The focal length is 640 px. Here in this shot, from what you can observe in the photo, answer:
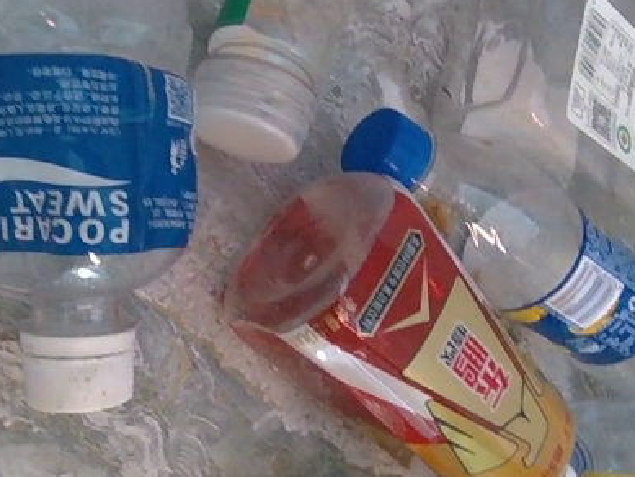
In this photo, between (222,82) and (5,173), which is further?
(222,82)

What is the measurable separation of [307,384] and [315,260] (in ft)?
0.25

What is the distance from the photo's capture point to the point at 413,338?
20.3 centimetres

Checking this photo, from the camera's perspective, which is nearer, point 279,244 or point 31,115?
point 31,115

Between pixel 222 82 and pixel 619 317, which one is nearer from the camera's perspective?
pixel 222 82

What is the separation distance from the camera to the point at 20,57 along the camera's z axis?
14.2 cm

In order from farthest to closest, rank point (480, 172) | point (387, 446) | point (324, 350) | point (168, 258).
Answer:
1. point (387, 446)
2. point (480, 172)
3. point (324, 350)
4. point (168, 258)

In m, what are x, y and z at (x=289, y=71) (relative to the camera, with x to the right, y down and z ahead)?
(-0.009, -0.051, 0.198)

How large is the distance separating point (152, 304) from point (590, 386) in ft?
0.90

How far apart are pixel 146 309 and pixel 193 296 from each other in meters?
0.02

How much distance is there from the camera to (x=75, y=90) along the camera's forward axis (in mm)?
144

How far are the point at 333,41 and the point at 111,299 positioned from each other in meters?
0.11

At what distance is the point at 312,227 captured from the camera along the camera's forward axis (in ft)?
0.70

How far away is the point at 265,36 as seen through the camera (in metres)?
0.20

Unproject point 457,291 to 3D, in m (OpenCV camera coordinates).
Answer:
(0.045, 0.018, 0.215)

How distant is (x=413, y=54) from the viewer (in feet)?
0.97

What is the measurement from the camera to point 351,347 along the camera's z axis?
0.629 feet

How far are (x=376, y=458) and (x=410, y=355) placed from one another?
100 millimetres

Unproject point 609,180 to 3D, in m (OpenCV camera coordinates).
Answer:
(0.128, -0.025, 0.298)

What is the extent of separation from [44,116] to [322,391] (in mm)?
161

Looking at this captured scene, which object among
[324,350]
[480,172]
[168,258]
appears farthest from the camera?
[480,172]

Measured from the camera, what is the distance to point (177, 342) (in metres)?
0.22

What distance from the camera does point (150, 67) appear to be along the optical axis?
16.1cm
